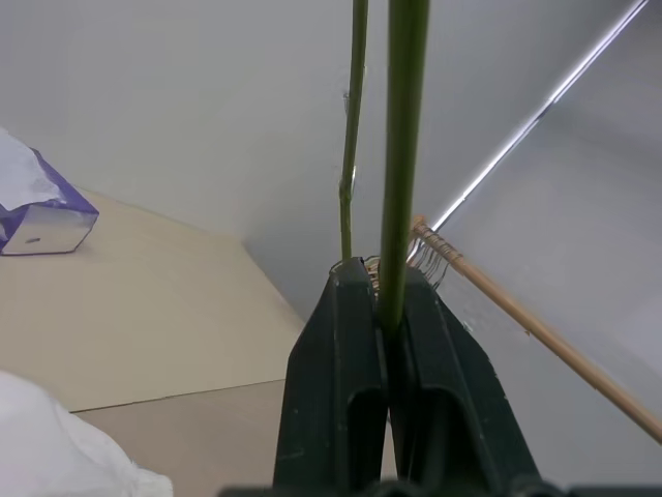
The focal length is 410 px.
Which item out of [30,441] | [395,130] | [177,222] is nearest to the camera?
[395,130]

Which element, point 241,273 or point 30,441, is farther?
point 241,273

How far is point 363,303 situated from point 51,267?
460 millimetres

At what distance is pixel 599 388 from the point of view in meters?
0.627

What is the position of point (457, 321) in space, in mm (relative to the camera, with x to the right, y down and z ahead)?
(22, 12, 70)

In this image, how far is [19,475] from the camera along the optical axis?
0.218 meters

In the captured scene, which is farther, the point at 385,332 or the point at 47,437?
the point at 47,437

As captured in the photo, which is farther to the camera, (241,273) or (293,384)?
(241,273)

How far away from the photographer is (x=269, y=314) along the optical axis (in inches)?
29.33

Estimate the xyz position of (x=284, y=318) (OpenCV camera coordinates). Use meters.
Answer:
(-0.086, 0.129, 0.781)

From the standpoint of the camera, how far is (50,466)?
0.233 m

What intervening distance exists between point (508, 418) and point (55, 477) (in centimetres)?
27.1

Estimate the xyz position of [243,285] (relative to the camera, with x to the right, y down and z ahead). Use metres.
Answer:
(-0.162, 0.065, 0.770)

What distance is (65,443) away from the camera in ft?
0.817

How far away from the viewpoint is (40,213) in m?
0.394

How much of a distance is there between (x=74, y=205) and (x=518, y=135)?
1437 millimetres

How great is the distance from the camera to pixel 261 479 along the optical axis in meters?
0.386

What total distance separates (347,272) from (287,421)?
0.032m

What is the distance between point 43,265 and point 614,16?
1.734 metres

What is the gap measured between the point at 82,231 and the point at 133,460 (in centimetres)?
27.3

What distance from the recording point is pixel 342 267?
0.279ft

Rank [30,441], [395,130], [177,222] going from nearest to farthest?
[395,130]
[30,441]
[177,222]

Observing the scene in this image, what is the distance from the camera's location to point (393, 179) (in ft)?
0.204
